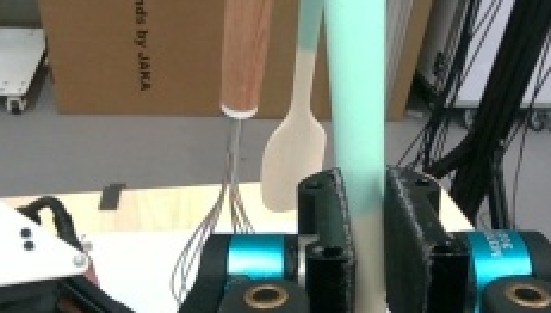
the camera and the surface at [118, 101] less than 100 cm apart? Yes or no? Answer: no
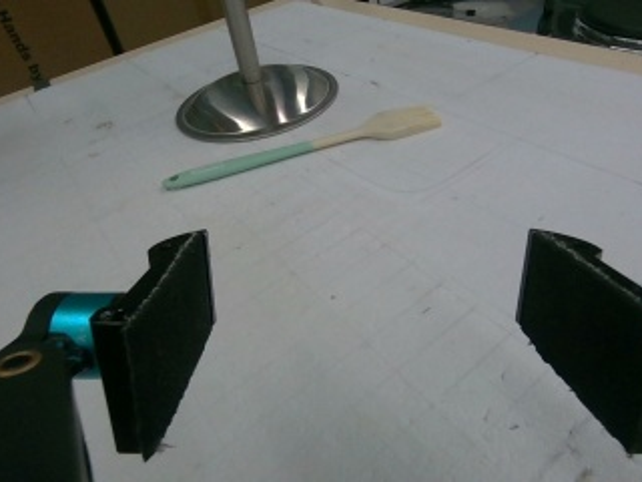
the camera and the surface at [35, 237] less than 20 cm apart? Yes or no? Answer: no
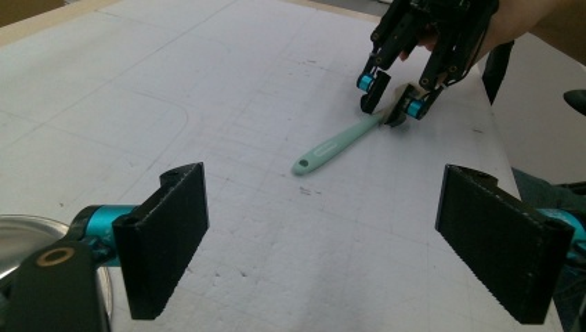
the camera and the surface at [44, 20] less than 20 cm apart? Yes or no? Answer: no
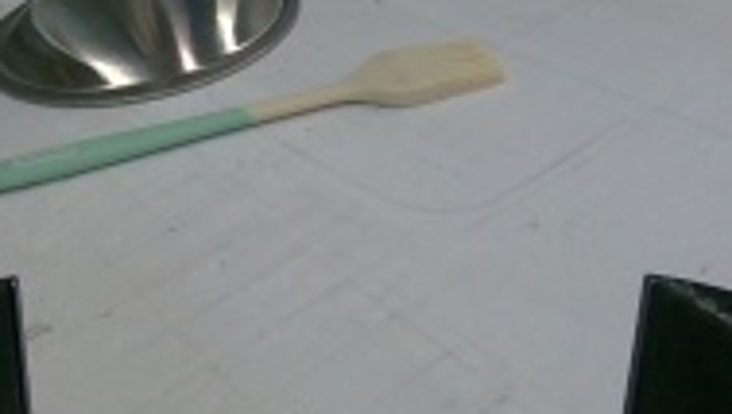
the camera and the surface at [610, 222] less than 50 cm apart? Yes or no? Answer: yes
